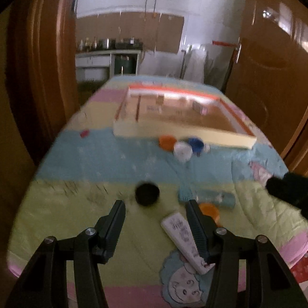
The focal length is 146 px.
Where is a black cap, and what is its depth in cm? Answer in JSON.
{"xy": [146, 193], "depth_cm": 17.2}
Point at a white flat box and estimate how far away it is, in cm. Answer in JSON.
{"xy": [185, 239], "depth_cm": 13.7}
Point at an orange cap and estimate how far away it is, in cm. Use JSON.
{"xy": [209, 210], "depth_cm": 16.1}
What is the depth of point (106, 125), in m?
0.27
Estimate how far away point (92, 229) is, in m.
0.08
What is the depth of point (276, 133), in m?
0.53
